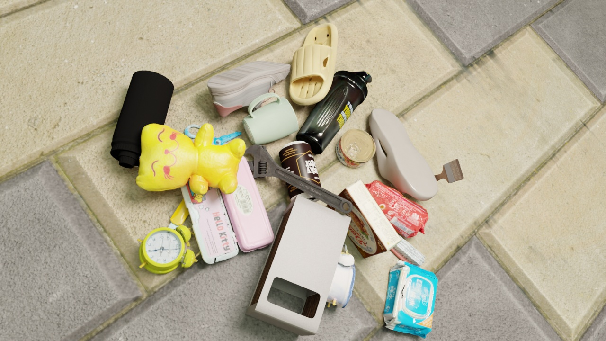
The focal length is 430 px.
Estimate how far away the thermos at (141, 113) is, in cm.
87.4
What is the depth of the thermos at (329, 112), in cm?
100.7
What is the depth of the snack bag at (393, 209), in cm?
95.6
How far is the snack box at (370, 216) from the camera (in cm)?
89.1
